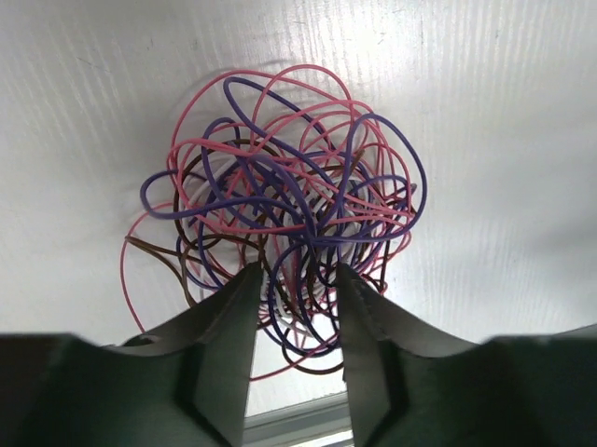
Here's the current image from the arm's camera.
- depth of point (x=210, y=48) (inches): 5.4
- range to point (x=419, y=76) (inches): 5.9
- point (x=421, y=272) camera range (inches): 7.7
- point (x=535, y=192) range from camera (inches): 7.1
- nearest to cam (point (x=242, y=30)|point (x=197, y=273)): point (x=242, y=30)
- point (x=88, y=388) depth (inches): 1.4
